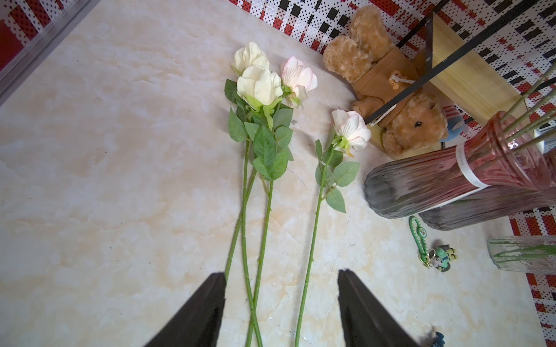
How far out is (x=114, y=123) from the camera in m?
0.268

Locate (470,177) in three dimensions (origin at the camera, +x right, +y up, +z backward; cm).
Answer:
(25.6, -0.8, -26.4)

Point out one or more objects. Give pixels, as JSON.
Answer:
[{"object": "teddy bear", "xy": [391, 99]}]

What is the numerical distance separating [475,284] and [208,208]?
2.002 feet

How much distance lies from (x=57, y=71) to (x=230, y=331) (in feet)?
1.286

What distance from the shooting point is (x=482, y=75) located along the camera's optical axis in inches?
15.21

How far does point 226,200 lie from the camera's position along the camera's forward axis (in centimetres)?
29.3

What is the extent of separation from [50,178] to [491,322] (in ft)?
2.668

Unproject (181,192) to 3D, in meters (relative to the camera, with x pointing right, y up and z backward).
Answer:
(-0.139, -0.027, -0.273)

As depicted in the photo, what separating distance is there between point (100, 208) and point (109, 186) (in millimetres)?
26

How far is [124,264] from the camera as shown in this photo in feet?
0.740

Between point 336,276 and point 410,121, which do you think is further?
point 410,121

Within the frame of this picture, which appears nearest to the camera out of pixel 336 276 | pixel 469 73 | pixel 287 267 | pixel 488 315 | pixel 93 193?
pixel 93 193

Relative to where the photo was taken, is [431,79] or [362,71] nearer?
[431,79]

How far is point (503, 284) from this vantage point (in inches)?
19.17

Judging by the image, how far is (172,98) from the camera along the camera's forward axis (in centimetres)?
31.1

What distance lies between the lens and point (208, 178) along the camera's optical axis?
29.3 centimetres

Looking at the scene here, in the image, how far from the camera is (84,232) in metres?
0.221
